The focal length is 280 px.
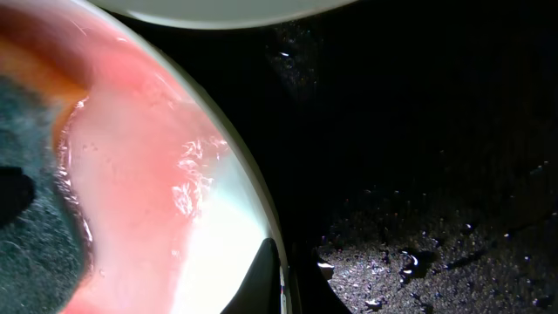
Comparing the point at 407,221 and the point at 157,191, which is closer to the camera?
the point at 407,221

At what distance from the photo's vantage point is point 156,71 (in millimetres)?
85

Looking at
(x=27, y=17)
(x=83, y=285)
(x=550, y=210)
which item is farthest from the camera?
(x=83, y=285)

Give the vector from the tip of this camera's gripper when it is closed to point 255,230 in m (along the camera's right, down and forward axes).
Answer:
(-0.007, -0.010, 0.001)

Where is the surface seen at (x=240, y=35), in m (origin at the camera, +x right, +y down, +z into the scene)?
(-0.010, -0.034, 0.078)

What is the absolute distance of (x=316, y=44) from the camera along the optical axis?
0.250 feet

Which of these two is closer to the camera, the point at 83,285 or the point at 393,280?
the point at 393,280

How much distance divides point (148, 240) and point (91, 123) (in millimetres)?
51

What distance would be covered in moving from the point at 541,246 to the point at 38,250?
19.2 cm

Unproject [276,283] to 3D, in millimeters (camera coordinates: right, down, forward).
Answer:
(0, 31, 69)

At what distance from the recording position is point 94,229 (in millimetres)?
124

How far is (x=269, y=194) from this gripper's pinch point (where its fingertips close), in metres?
0.02

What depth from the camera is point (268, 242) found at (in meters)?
0.09

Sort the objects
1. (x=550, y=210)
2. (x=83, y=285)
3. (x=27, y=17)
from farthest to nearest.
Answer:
(x=83, y=285) → (x=27, y=17) → (x=550, y=210)

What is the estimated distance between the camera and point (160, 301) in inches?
4.85

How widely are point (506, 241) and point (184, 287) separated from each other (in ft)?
0.37

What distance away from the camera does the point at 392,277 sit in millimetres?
93

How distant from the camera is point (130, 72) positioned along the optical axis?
0.09 meters

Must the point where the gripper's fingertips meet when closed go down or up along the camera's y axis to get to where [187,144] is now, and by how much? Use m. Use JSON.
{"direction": "up", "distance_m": 0.039}

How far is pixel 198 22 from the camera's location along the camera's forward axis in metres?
0.08

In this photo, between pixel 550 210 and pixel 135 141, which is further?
pixel 135 141

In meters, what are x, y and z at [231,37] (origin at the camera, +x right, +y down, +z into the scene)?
(-0.013, -0.033, 0.079)

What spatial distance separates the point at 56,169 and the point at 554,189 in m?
0.17

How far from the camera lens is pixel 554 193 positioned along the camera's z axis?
7.1cm

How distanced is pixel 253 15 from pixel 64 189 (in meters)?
0.11

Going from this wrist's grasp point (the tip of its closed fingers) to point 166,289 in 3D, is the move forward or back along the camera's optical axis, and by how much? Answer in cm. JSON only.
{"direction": "forward", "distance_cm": 2.5}
